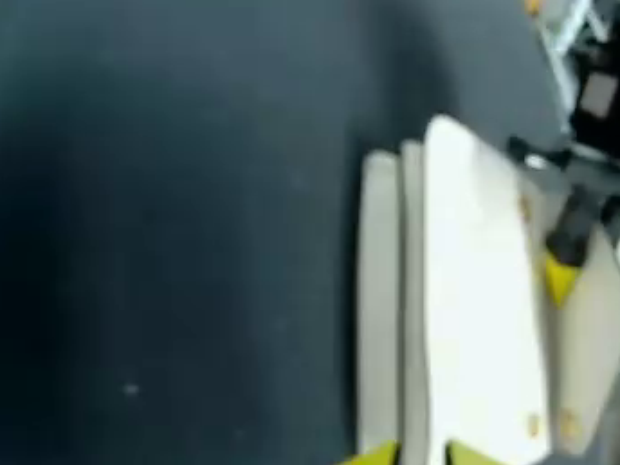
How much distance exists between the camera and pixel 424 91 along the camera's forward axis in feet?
0.958

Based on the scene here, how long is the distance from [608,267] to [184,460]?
25.4cm

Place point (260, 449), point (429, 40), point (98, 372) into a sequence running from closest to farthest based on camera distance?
point (98, 372)
point (260, 449)
point (429, 40)

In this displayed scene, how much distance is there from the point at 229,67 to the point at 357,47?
4.21 inches

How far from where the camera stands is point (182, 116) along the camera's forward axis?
178 mm

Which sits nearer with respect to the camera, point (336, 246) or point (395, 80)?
point (336, 246)

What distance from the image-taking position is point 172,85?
178 millimetres

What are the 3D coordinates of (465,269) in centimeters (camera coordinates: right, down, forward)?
(7.9, 1.8, 18.3)

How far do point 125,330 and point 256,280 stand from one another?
67 millimetres

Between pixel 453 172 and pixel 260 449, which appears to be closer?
pixel 260 449

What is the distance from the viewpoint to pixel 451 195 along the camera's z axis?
190 millimetres

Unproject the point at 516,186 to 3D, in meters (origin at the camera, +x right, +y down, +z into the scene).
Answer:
(0.137, -0.035, 0.233)

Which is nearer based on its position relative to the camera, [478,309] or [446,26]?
[478,309]

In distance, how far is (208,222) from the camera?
0.574 ft

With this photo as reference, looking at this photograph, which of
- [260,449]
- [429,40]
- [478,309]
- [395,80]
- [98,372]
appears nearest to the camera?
[98,372]

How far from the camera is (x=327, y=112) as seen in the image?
229 millimetres

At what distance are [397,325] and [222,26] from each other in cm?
19.5

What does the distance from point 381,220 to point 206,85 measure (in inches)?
4.74

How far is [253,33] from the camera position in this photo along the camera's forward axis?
21.1cm

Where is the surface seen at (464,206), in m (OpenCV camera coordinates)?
(0.081, -0.015, 0.193)

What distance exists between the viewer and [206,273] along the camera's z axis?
16.8 centimetres

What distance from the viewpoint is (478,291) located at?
18.5cm

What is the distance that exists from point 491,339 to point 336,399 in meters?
0.090
